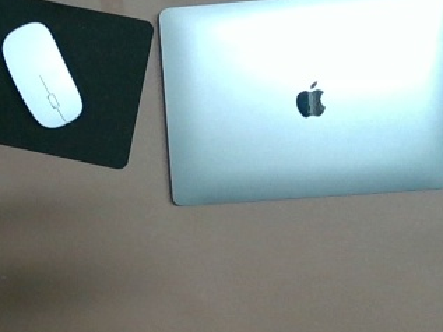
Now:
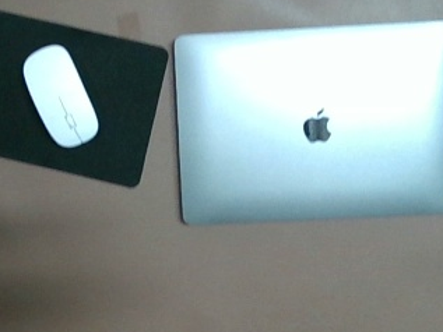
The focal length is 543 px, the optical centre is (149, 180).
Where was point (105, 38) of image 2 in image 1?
[87, 13]
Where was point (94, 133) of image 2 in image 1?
[78, 112]
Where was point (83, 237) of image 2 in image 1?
[70, 221]
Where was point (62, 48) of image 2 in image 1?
[42, 24]
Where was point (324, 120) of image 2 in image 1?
[318, 93]
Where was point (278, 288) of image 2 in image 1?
[273, 268]
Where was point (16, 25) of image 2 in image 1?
out of view
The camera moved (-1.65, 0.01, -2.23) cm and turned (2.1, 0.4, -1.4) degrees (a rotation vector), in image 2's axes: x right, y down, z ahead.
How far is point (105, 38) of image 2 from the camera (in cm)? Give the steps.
In image 1: (87, 13)
Lens distortion: small
Corrected for the turn = (87, 13) rotated by (-2.1, -0.4, 1.4) degrees = (88, 33)
Shift in x = 88 - 105 = -17 px
Pixels from centre = 88 - 149 = -61 px
Depth = (focal length · move right - pixels from centre · move ahead) / shift = (543 · (-1.65) - (-61) · (-2.23)) / (-17) = (-895.95 - 136.03) / (-17) = -1031.98 / (-17) = 60.7 cm
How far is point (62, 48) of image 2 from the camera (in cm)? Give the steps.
In image 1: (42, 24)
Lens distortion: small
Corrected for the turn = (42, 24) rotated by (-2.1, -0.4, 1.4) degrees = (43, 43)
Shift in x = 43 - 62 = -19 px
Pixels from centre = 43 - 149 = -106 px
Depth = (focal length · move right - pixels from centre · move ahead) / shift = (543 · (-1.65) - (-106) · (-2.23)) / (-19) = (-895.95 - 236.38) / (-19) = -1132.33 / (-19) = 59.6 cm
